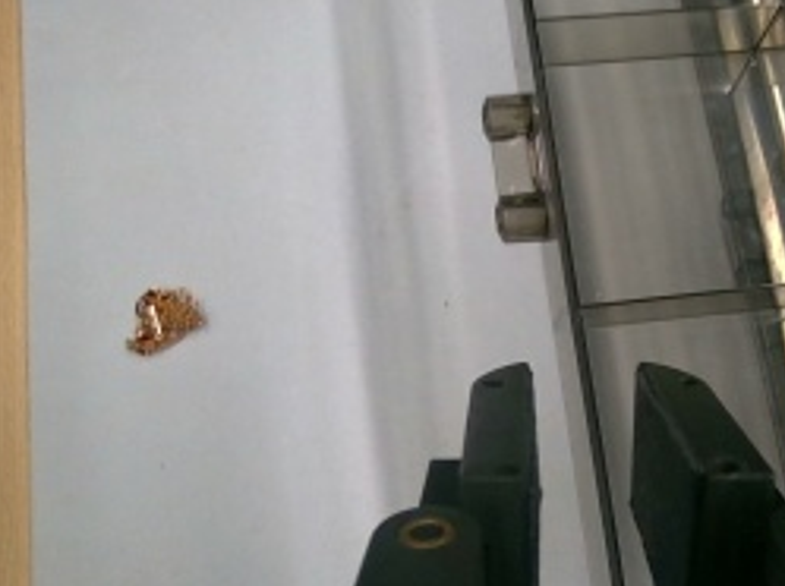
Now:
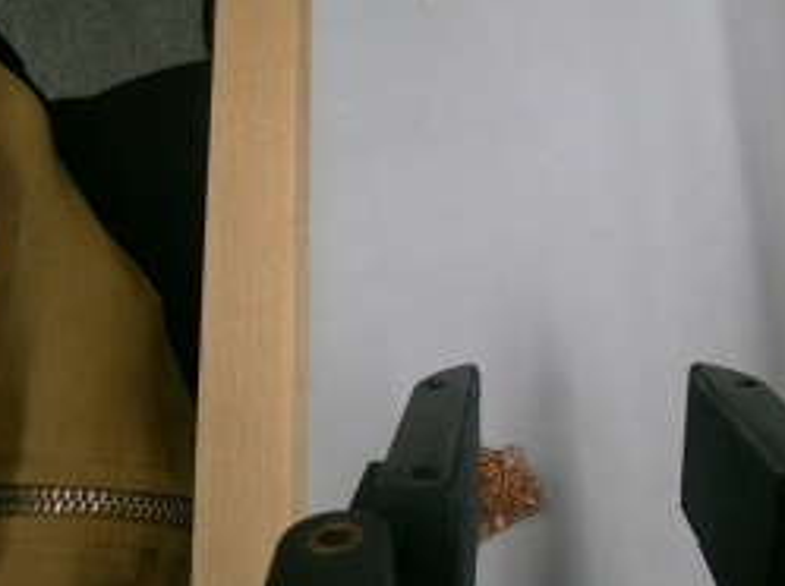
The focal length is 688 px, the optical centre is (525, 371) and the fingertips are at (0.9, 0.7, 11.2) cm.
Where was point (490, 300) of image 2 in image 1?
[166, 192]
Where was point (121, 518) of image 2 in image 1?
out of view
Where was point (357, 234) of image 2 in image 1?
[64, 150]
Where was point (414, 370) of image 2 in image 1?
[110, 242]
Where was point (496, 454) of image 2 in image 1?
[170, 293]
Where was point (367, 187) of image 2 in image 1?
[71, 117]
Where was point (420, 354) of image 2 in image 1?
[115, 230]
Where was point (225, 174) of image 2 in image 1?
out of view
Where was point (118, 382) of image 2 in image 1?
out of view
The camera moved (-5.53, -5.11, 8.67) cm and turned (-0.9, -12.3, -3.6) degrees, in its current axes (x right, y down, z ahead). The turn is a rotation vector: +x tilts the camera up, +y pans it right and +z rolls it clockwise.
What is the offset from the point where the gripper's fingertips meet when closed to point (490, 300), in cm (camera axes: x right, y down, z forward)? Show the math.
Match in image 1: (166, 192)
Lens distortion: small
With the camera's turn undone = (166, 192) rotated by (0.9, 12.3, 3.6) degrees = (347, 179)
Shift in x = 347 − 490 = -143 px
Pixels from centre = 347 − 525 = -178 px
Depth = (focal length × move right − pixels from centre × move ahead) / shift = (688 × (-5.53) − (-178) × 8.67) / (-143) = (-3804.64 − (-1543.26)) / (-143) = -2261.38 / (-143) = 15.8 cm
Right of the camera = (x − centre x) × depth / focal length = (490 − 525) × 15.8 / 688 = -0.8 cm
Down from the camera = (y − centre y) × depth / focal length = (300 − 371) × 15.8 / 688 = -1.6 cm
From the fingertips = (right, down, depth) − fingertips = (-0.8, -1.6, 15.8) − (0.9, 0.7, 11.2) = (-1.7, -2.3, 4.6) cm
Would closing now pinch that exact spot? no
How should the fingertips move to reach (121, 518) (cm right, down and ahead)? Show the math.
Match in image 1: out of view, so can't triangulate
Depth ≈ 18.3 cm
Right of the camera = (x − centre x) × depth / focal length = (121 − 525) × 18.3 / 688 = -10.7 cm
Down from the camera = (y − centre y) × depth / focal length = (518 − 371) × 18.3 / 688 = 3.9 cm
From the fingertips = (right, down, depth) − fingertips = (-10.7, 3.9, 18.3) − (0.9, 0.7, 11.2) = (-11.6, 3.2, 7.1) cm
Would closing now pinch that exact spot? no
